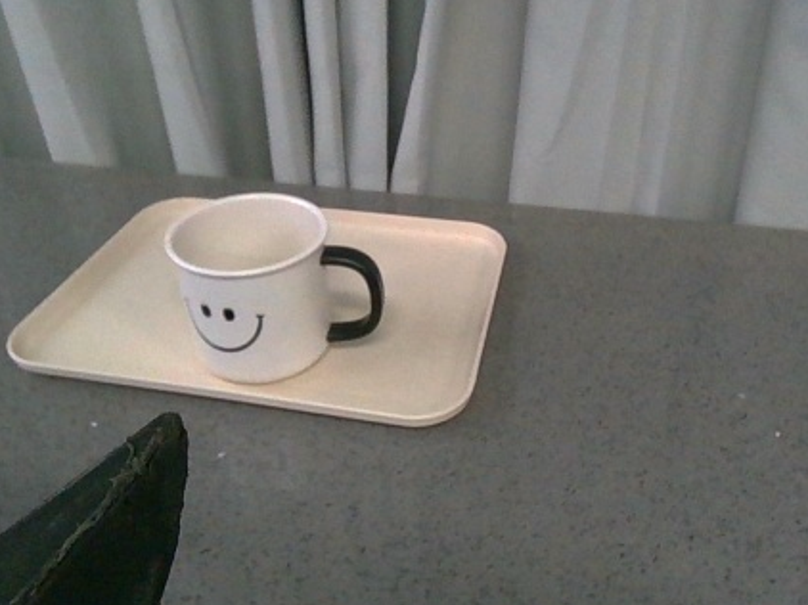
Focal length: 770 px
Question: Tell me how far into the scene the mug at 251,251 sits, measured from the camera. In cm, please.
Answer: around 49.5 cm

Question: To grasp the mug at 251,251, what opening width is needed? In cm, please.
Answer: around 10.8 cm

